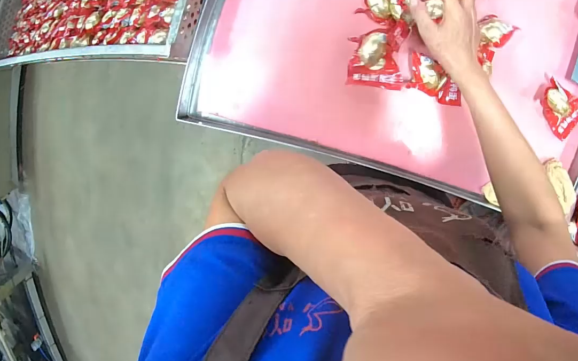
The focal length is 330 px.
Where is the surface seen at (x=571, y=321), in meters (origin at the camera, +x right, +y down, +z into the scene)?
(0.196, 0.095, 0.151)

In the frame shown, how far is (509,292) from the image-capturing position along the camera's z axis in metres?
0.17

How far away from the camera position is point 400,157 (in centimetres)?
59.5

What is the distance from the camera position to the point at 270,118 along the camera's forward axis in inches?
24.89

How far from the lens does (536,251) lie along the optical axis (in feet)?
0.88

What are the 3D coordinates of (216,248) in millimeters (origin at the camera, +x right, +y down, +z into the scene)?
(-54, 47, 233)

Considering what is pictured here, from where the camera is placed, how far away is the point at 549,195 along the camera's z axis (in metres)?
0.29

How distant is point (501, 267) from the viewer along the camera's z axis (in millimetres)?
194

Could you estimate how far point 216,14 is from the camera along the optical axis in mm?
608

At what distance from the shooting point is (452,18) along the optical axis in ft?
1.16

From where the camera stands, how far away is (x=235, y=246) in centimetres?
22.7
